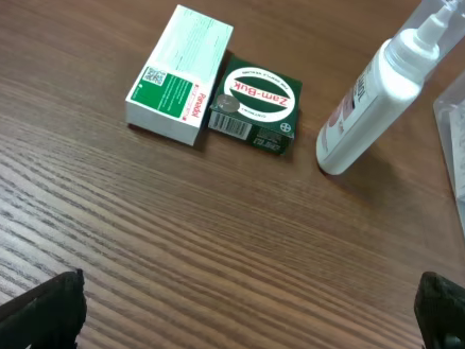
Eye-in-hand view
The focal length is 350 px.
If the white spray bottle at (384, 92) slid sideways at a constant speed, which way, right or left, would get it out of the photo later?
Left.
Which side of the white spray bottle at (384, 92) would you tap to send it toward the middle of the picture, left or right?
Right.
